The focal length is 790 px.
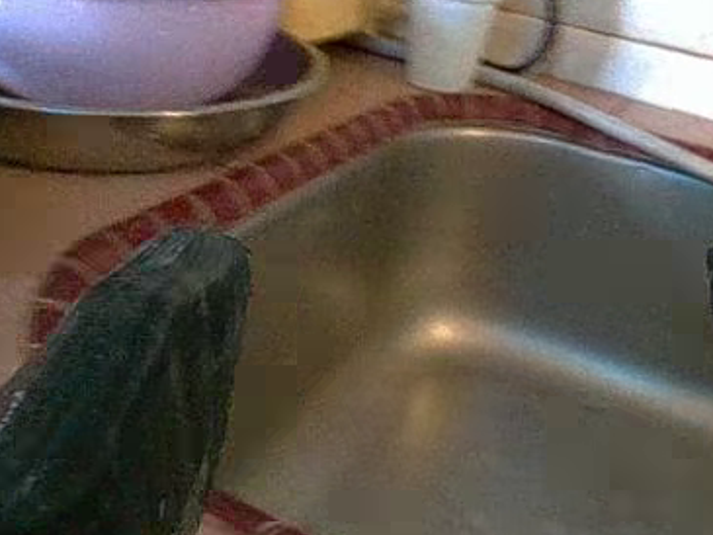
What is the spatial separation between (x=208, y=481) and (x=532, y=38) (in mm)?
451

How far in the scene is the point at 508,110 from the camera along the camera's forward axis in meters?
0.44

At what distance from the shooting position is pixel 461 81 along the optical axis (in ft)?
1.45

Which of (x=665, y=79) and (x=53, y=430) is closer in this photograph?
(x=53, y=430)

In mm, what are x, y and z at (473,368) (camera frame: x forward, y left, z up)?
(468, -69, -59)

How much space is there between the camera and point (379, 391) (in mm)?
438

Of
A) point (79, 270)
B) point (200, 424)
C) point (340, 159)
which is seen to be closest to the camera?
point (200, 424)

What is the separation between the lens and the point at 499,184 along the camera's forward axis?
0.44 m

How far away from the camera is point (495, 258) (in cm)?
45.7

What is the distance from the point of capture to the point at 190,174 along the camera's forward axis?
12.08 inches

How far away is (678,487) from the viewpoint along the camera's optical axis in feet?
1.34

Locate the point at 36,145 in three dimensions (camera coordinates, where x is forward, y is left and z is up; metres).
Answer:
(0.281, 0.111, 0.043)

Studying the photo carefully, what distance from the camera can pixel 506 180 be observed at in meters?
0.44

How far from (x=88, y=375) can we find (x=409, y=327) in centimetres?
39.7

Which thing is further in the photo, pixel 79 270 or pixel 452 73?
pixel 452 73

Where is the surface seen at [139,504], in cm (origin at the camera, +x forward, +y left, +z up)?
(7.0, 1.8, -2.0)

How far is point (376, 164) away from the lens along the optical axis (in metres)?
0.39

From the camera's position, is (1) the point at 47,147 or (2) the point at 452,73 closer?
(1) the point at 47,147

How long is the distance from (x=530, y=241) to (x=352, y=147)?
131mm

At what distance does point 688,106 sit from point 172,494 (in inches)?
18.50

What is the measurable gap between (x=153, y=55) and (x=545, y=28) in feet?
0.91

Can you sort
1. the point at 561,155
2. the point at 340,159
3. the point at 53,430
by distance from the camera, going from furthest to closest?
the point at 561,155 → the point at 340,159 → the point at 53,430

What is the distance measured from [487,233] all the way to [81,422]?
40.0 centimetres
